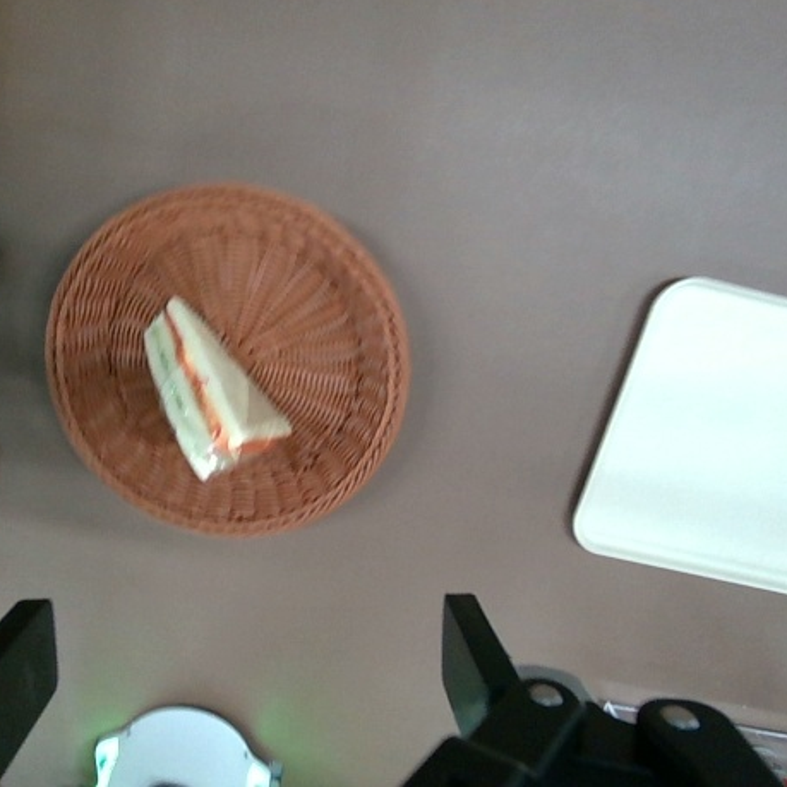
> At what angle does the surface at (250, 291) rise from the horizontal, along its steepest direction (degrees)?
2
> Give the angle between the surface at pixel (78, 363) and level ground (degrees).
61
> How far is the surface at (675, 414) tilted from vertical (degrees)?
90
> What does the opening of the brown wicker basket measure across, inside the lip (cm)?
27.3
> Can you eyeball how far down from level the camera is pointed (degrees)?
72
